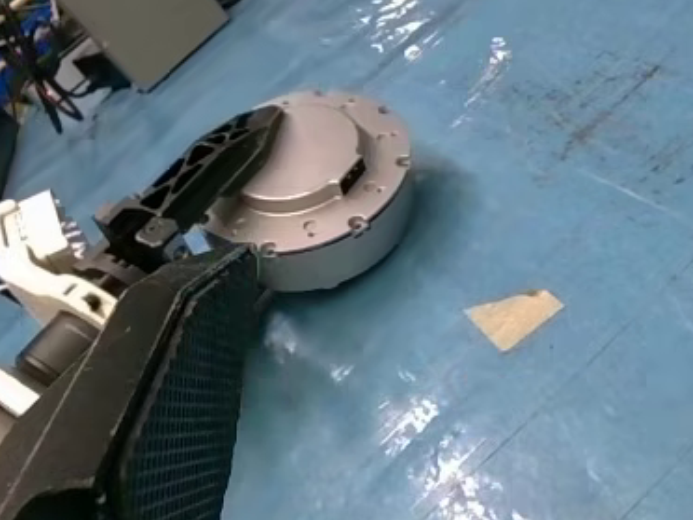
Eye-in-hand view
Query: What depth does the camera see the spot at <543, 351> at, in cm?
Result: It's 23.8 centimeters away.
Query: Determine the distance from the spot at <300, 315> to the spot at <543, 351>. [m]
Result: About 0.130 meters.
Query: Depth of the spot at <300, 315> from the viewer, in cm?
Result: It's roughly 33.7 centimeters from the lens.
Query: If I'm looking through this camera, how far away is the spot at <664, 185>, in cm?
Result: It's about 25.2 centimeters away.
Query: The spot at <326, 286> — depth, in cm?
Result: It's about 31.6 centimeters away.
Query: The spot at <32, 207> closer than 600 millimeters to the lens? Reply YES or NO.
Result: YES
